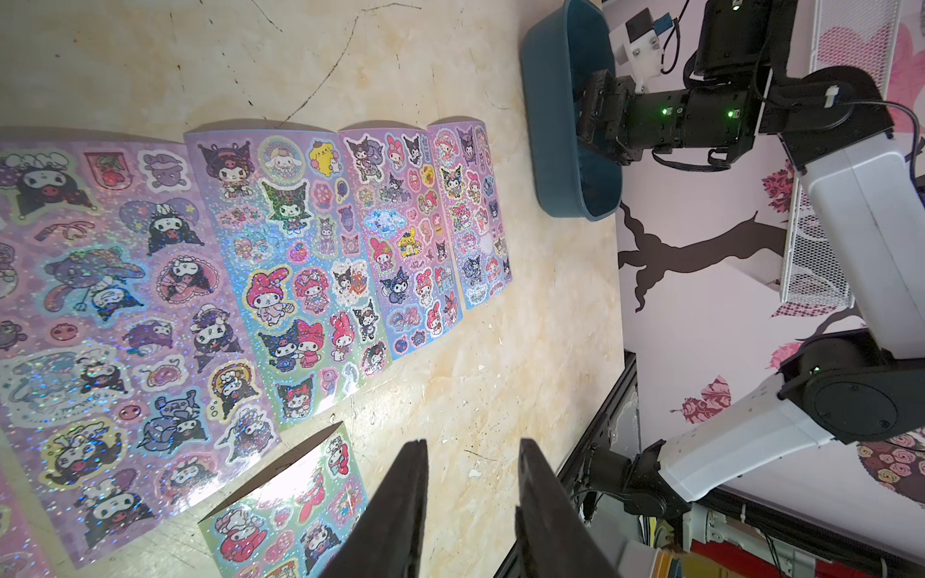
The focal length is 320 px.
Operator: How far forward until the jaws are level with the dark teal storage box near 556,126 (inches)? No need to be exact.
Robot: 14 in
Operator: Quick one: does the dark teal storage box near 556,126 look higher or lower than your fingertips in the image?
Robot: higher
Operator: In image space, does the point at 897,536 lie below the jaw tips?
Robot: yes
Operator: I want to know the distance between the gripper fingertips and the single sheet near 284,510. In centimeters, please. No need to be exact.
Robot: 18 cm
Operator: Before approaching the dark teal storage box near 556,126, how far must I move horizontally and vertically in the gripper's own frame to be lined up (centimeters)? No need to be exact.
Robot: 11 cm right and 7 cm up
